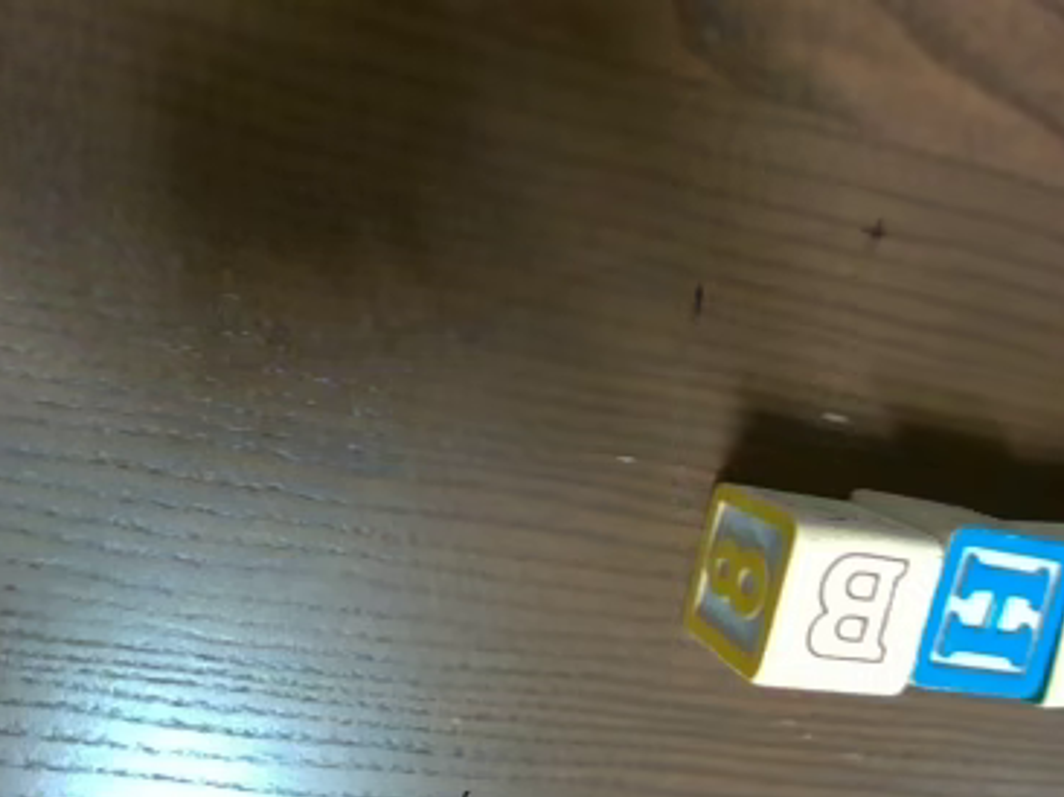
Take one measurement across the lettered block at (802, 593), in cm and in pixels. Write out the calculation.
Real size ~ 4.0 cm
Endpoints: (698, 568), (921, 622)
Size in pixels = sqrt((921 - 698)**2 + (622 - 568)**2) = 229 px
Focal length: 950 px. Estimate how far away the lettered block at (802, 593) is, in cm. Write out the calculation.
Depth = focal length * real size / size in pixels = 950 * 4.0 / 229 = 16.6 cm
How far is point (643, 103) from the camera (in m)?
0.161
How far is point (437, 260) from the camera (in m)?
0.158
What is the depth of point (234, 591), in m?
0.163
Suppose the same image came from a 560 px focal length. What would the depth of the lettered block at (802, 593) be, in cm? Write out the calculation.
Depth = focal length * real size / size in pixels = 560 * 4.0 / 229 = 9.8 cm
